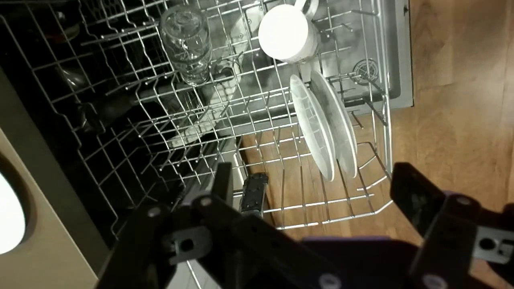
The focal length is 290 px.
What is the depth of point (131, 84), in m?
0.609
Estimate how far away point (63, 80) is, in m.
0.535
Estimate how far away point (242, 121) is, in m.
0.657
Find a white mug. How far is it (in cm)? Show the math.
Pixel: (285, 34)
Edge pixels: (263, 50), (310, 20)
Span in pixels = sqrt((310 - 263)^2 + (50 - 20)^2) = 56 px
Physical span ≈ 8.3 cm
Distance = focal length * physical span / span in pixels = 290 * 8.3 / 56 = 43.0 cm
